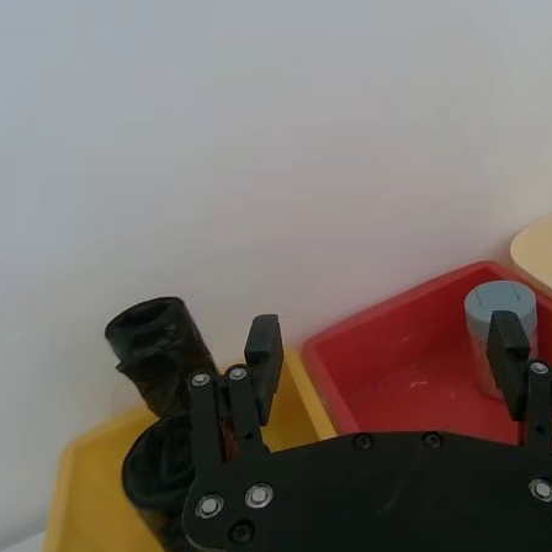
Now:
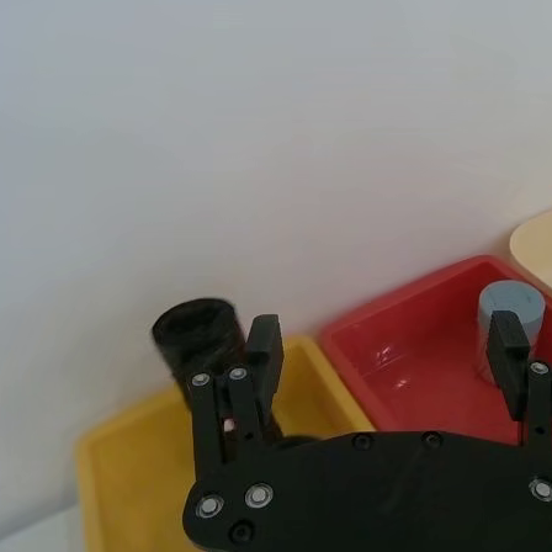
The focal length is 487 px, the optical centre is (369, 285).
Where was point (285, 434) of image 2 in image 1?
[271, 449]
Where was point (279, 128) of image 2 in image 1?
[231, 134]
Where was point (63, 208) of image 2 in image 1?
[30, 217]
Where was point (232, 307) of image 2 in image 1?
[181, 304]
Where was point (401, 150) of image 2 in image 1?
[368, 152]
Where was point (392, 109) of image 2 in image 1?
[351, 110]
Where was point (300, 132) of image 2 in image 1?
[253, 137]
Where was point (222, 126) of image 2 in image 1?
[172, 133]
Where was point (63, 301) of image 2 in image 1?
[41, 307]
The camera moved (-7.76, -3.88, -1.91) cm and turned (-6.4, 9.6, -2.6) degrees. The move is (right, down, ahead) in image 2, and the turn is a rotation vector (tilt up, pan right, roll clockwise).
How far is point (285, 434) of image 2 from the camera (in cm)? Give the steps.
In image 1: (271, 449)
Lens distortion: small
With the camera's turn undone = (271, 449) rotated by (6.4, -9.6, 2.6) degrees = (180, 390)
Disparity in x = 180 - 285 = -105 px
Pixels from centre = 180 - 369 = -189 px
Depth = (focal length · move right - pixels from centre · move ahead) / disparity = (487 · (-7.76) - (-189) · (-1.91)) / (-105) = (-3779.12 - 360.99) / (-105) = -4140.11 / (-105) = 39.4 cm
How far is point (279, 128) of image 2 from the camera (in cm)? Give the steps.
In image 1: (231, 134)
Lens distortion: small
With the camera's turn undone = (231, 134) rotated by (6.4, -9.6, 2.6) degrees = (138, 51)
Disparity in x = 138 - 279 = -141 px
Pixels from centre = 138 - 369 = -231 px
Depth = (focal length · move right - pixels from centre · move ahead) / disparity = (487 · (-7.76) - (-231) · (-1.91)) / (-141) = (-3779.12 - 441.21) / (-141) = -4220.33 / (-141) = 29.9 cm
